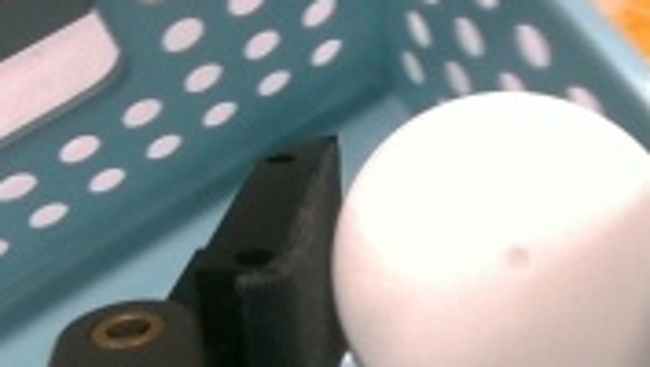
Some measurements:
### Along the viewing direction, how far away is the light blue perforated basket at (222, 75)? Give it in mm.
185 millimetres

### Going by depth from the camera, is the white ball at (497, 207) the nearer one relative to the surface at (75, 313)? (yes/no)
Yes

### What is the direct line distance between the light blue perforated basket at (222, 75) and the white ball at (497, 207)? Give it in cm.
11.6 centimetres

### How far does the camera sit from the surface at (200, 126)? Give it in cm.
19.6 centimetres

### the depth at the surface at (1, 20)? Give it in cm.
14.2 centimetres

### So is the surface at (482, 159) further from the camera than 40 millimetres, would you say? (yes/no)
Yes

